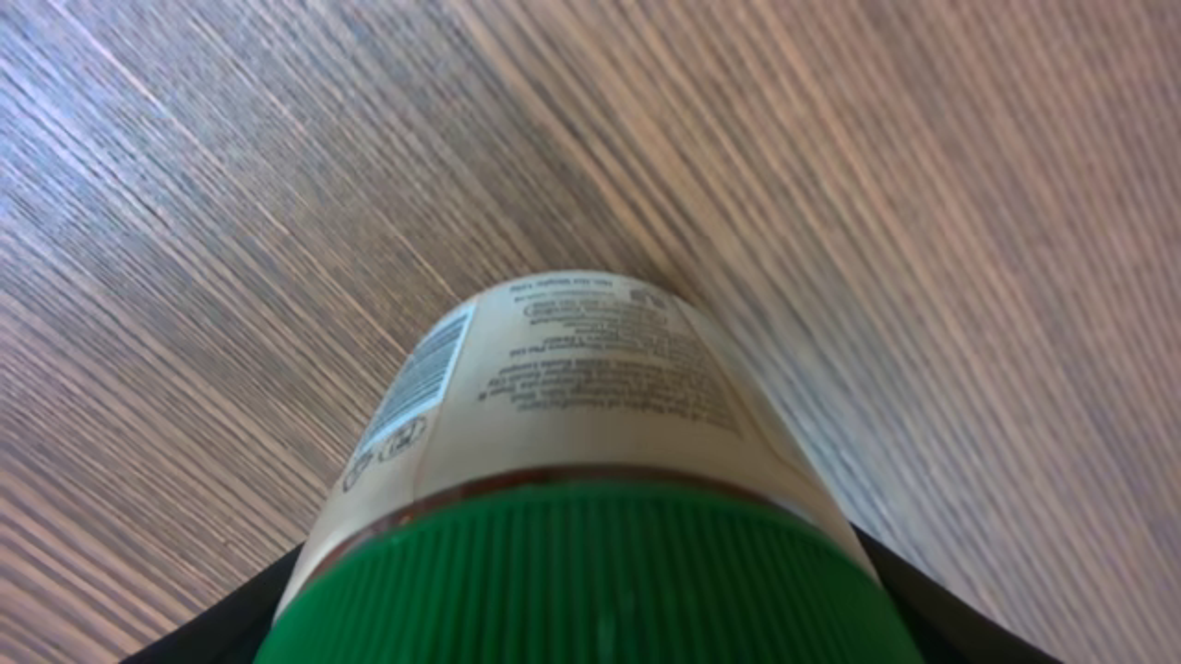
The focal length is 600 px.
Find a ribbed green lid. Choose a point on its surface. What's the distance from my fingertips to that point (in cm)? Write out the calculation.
Where the fingertips would meet: at (587, 546), depth ≈ 9.5 cm
Ribbed green lid: at (580, 570), depth ≈ 5.4 cm
Forward = object depth - fingertip depth = 5.4 - 9.5 = -4.1 cm
Right of the fingertips ≈ 0.0 cm
Down from the fingertips ≈ -1.2 cm
Distance = √(forward² + right² + down²) = √((-4.1)² + 0.0² + (-1.2)²) = 4.3 cm
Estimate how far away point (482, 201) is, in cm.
10.9
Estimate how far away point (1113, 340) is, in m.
0.126
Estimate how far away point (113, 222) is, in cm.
10.6
